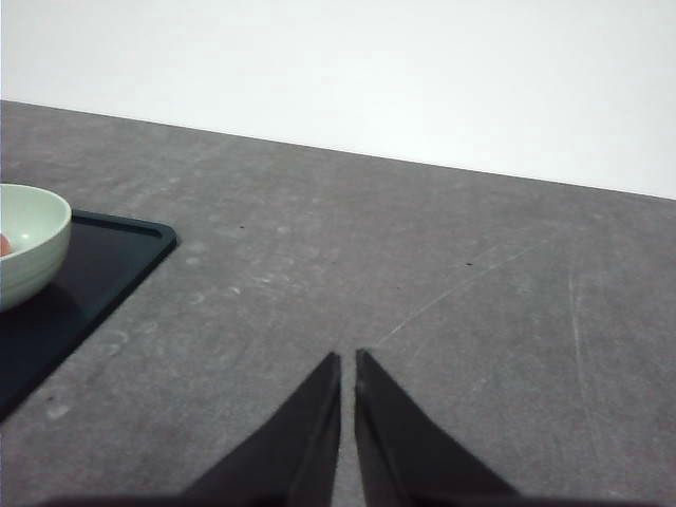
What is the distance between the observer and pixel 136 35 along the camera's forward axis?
684 mm

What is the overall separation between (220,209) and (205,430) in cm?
28.5

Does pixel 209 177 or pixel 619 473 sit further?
pixel 209 177

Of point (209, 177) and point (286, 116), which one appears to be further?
point (286, 116)

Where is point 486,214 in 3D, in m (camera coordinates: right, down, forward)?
(0.167, -0.045, 0.573)

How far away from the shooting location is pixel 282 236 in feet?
1.54

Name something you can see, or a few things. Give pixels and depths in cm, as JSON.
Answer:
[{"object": "egg", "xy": [5, 244], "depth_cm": 34.5}]

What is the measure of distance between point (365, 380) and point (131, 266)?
0.33 meters

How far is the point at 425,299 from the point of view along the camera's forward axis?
15.74 inches

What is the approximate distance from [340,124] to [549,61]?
0.961 ft

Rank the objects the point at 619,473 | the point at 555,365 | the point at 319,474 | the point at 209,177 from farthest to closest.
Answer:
the point at 209,177
the point at 555,365
the point at 619,473
the point at 319,474

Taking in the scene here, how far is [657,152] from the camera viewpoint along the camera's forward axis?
0.67m

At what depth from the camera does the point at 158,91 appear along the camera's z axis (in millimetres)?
719

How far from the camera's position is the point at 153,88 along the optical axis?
2.352 ft

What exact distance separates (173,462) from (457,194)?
18.77 inches

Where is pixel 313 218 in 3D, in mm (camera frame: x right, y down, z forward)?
(-36, -37, 511)

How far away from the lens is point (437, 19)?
626mm

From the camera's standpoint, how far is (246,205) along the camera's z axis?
0.52 m
